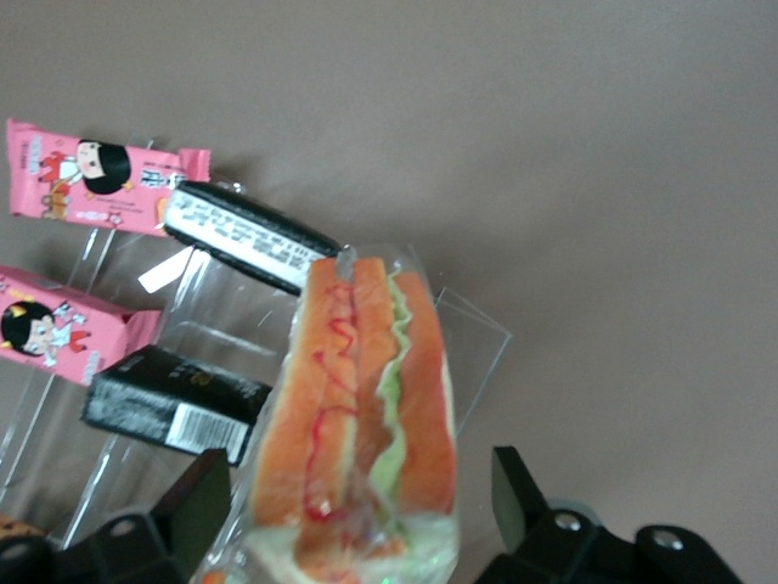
Along the camera's axes (x right, y down, z forward), how many cm is the sandwich from the gripper's fingertips in x, in y, and in z? Make each value positive if it lies on that axis's positive side of the fingertips.
[0.1, -1.9, -3.5]
